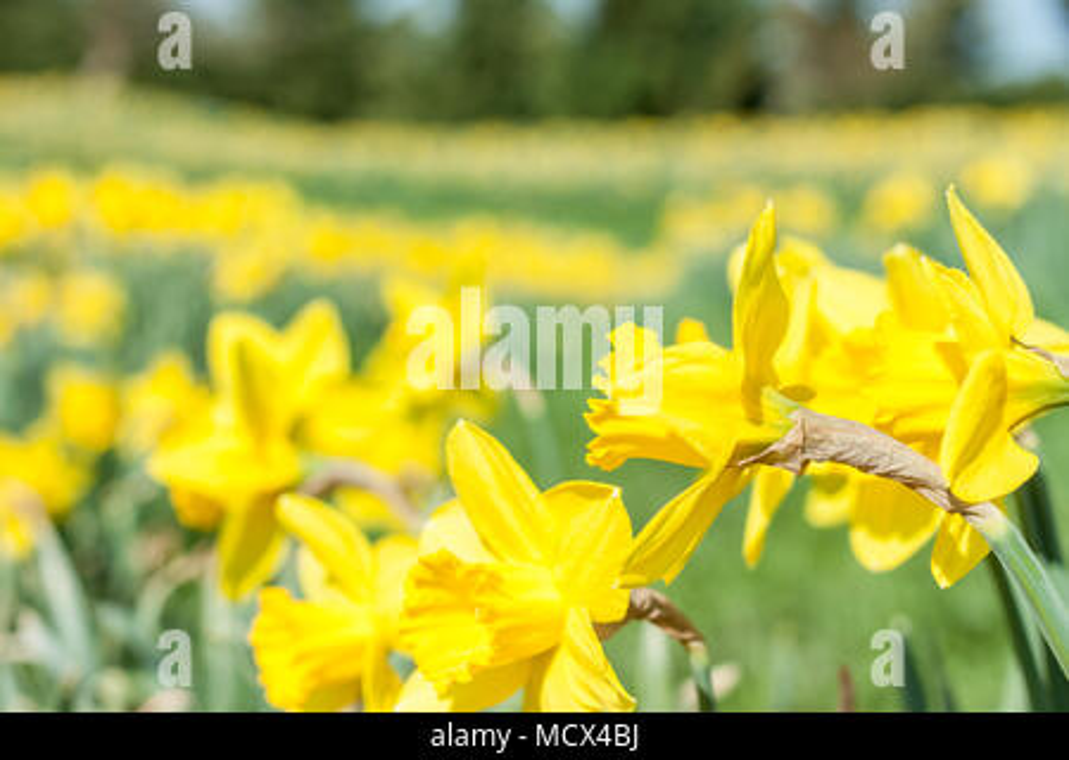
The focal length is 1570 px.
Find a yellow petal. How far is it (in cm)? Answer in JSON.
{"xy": [758, 307], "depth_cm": 35.7}
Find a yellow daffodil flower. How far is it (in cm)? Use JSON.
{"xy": [701, 412], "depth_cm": 35.4}
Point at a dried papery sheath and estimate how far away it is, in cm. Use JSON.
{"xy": [858, 454], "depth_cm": 33.7}
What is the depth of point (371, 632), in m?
0.436
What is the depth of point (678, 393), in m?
0.353
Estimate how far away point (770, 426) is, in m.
0.355
